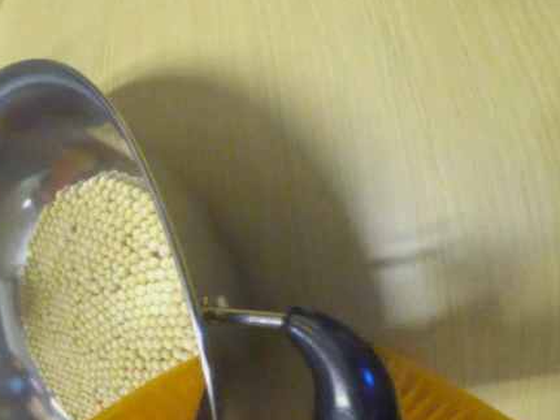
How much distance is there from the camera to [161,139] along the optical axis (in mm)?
220

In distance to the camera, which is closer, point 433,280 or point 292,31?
point 433,280

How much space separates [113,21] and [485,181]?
262 millimetres

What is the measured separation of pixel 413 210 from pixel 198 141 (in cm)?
11.5

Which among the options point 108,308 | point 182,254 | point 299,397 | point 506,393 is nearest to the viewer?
point 182,254

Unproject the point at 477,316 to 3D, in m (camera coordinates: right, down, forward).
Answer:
(0.078, 0.050, 0.149)

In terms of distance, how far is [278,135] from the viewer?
0.621 feet

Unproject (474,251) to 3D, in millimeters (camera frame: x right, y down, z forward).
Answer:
(76, 20, 150)

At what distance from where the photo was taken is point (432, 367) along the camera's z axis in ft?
0.51

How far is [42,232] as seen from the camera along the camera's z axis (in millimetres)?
249

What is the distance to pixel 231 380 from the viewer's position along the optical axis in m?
0.12

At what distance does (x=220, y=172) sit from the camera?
203 mm

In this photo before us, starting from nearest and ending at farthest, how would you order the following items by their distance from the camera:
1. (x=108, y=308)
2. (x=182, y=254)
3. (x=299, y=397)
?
(x=182, y=254)
(x=299, y=397)
(x=108, y=308)

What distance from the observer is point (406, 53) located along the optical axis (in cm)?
16.3

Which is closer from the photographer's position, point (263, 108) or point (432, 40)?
point (432, 40)

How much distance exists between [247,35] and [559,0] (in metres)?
0.16

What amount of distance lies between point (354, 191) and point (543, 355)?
11.4cm

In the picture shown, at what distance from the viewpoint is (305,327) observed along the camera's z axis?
0.365ft

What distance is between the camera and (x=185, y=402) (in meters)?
0.11

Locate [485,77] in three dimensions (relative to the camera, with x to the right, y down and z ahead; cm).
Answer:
(8.4, -6.1, 14.8)

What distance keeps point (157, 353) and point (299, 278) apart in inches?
3.44
